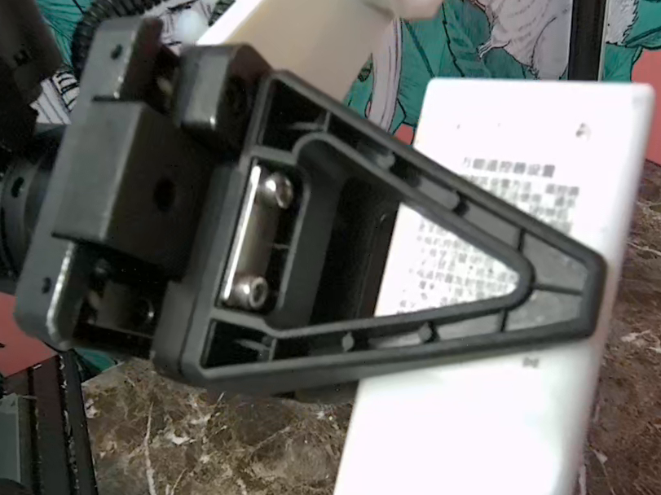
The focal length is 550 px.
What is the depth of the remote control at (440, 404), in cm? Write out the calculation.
Actual span ≈ 4.7 cm
Opposite edges: (358, 386), (586, 436)
Apparent span = √((586 − 358)² + (436 − 386)²) = 233 px
Depth = focal length × actual span / apparent span = 550 × 4.7 / 233 = 11.1 cm
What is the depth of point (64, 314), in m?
0.10
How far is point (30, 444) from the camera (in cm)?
52.5
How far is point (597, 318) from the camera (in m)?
0.10
